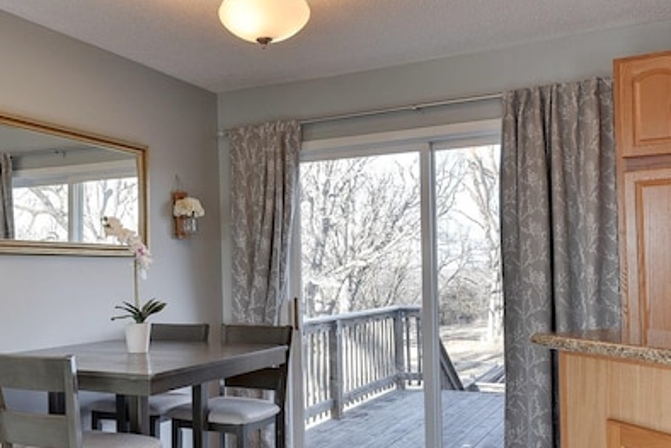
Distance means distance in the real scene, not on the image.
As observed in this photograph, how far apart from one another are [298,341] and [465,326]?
108 centimetres

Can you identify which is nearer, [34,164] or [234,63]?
[34,164]

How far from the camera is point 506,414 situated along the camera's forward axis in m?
3.81

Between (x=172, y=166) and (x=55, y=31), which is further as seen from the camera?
(x=172, y=166)

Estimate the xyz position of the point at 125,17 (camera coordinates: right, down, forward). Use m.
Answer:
(-1.02, -0.99, 3.38)

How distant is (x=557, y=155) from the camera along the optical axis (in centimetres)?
374

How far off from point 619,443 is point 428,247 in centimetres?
255

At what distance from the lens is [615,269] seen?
11.8ft

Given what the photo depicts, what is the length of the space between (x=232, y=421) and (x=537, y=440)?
5.38 ft

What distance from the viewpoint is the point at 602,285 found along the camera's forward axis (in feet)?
11.9

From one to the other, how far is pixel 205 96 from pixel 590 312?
9.08ft

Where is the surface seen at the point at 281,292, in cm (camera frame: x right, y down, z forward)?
(-35, 44, 440)

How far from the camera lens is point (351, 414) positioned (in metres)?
4.43

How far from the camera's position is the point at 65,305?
135 inches

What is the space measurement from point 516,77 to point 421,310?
4.74 ft

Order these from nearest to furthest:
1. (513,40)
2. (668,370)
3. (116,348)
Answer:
1. (668,370)
2. (116,348)
3. (513,40)

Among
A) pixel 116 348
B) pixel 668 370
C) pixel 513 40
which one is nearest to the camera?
pixel 668 370

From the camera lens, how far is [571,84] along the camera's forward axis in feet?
12.3

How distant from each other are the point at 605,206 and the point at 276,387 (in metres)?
1.93

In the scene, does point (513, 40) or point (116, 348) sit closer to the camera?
point (116, 348)

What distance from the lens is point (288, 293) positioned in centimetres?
446

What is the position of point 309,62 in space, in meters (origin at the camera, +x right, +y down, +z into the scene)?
(-0.16, -0.95, 4.17)

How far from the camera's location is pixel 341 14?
3438 mm
